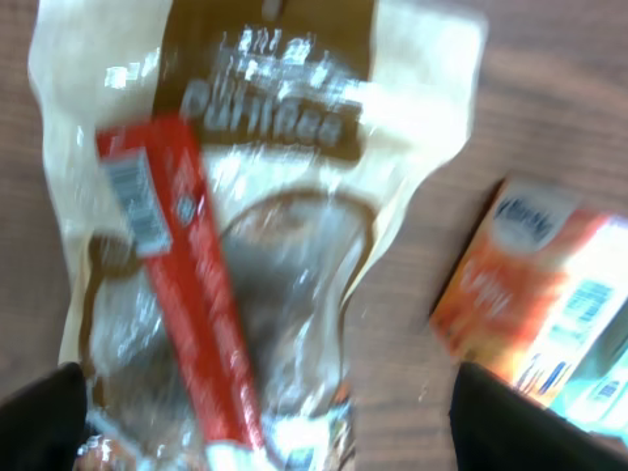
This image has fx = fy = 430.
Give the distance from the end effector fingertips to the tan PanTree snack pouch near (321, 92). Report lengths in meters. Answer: around 0.096 m
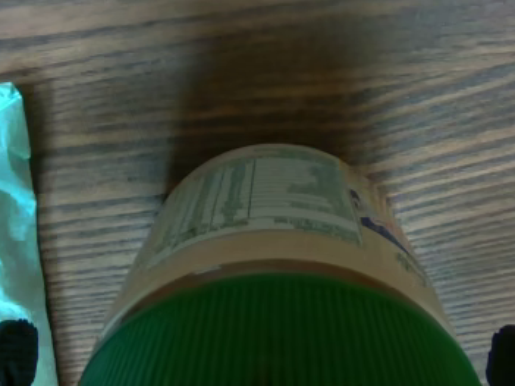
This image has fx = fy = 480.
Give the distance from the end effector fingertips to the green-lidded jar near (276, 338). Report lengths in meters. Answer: around 0.043 m
